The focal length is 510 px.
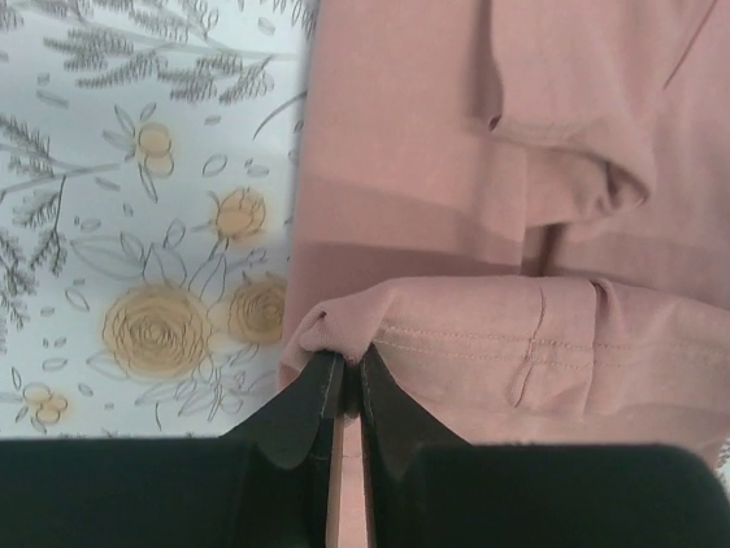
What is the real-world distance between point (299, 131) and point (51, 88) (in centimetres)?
8.1

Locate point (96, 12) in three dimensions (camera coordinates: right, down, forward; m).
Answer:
(-0.085, -0.083, 0.161)

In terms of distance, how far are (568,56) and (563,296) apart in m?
0.084

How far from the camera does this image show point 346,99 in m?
0.180

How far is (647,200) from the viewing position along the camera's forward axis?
0.712ft

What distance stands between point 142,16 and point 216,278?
0.091 m

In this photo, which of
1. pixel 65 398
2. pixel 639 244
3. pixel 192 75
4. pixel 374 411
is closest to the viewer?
pixel 374 411

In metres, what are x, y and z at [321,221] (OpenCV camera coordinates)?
(-0.016, -0.019, 0.188)

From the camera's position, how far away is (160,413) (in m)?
0.202

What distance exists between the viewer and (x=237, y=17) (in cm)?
17.0

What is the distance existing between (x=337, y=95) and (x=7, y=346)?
0.151 m

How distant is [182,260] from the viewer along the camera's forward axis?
18.8 cm

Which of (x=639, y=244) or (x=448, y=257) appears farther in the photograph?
(x=639, y=244)

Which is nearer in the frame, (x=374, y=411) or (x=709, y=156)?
(x=374, y=411)

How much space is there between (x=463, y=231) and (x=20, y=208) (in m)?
0.157

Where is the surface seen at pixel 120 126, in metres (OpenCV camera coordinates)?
(-0.083, -0.050, 0.171)

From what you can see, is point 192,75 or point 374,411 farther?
point 192,75

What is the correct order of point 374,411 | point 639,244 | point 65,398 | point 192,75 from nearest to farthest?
point 374,411 < point 192,75 < point 65,398 < point 639,244

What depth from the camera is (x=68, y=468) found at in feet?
0.103

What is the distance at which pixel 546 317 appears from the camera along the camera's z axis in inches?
6.61

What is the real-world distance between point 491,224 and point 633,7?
95 mm

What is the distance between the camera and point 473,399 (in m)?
0.175

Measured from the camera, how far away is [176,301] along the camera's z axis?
0.192 m
